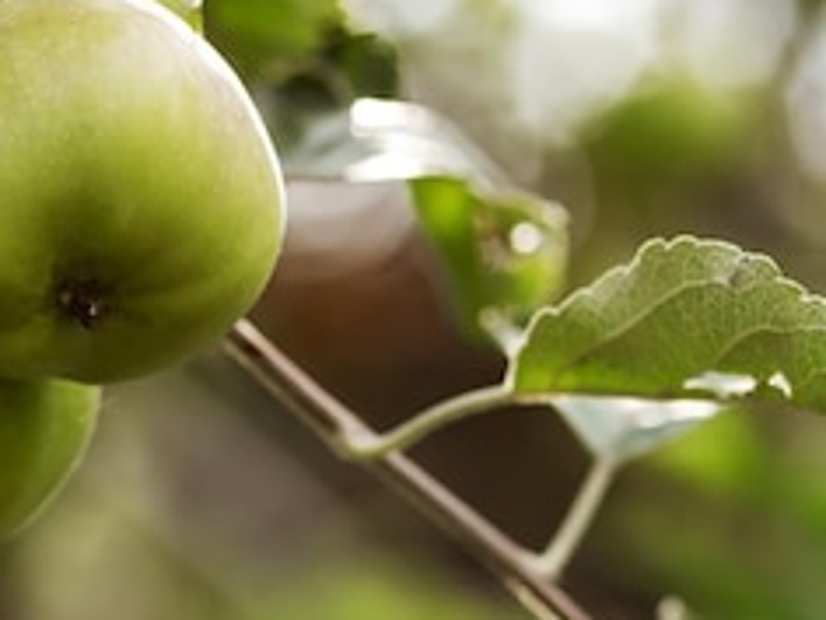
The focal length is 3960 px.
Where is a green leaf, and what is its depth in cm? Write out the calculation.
Location: (446, 197)
Endpoints: (292, 99), (558, 288)
Size in the image = √((558 − 292)² + (288 − 99)²) = 326 px
True size ≈ 5.8 cm
Depth = focal length × true size / size in the image = 3960 × 5.8 / 326 = 70.5 cm
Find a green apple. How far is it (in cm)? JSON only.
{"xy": [61, 190], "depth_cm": 57.7}
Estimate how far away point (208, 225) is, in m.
0.58
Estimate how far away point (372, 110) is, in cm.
68.5
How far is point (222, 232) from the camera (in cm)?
58.0
